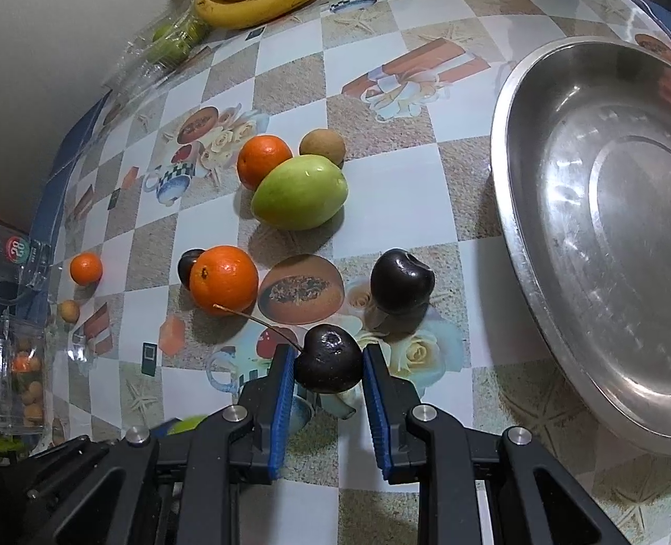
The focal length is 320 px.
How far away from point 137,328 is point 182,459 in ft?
0.67

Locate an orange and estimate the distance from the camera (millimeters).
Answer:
(224, 280), 161 millimeters

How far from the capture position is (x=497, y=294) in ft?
0.45

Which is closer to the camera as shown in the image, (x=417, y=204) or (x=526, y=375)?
(x=526, y=375)

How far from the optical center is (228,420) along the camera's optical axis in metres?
0.07

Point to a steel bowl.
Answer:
(508, 206)

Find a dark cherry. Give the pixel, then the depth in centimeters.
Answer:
(328, 357), 11.6 centimeters

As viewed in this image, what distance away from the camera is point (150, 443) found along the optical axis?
62 millimetres

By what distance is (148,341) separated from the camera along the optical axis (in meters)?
0.21

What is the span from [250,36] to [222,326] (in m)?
0.31

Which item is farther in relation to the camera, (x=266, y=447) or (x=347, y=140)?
(x=347, y=140)

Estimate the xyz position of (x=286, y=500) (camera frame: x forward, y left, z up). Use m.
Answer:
(0.146, 0.027, -0.130)

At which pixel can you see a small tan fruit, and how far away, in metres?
[68, 310], 0.258 metres

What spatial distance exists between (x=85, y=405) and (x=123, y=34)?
591mm

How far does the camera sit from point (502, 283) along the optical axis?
139mm

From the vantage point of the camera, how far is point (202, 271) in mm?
160

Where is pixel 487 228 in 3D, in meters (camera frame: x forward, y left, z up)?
(0.147, -0.077, 0.022)

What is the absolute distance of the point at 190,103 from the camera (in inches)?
10.91

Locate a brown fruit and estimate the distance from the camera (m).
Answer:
[323,147], 0.171 m

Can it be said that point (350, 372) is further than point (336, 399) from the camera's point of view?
No

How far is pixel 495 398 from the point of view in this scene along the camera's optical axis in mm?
126

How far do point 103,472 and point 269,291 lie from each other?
0.464 feet
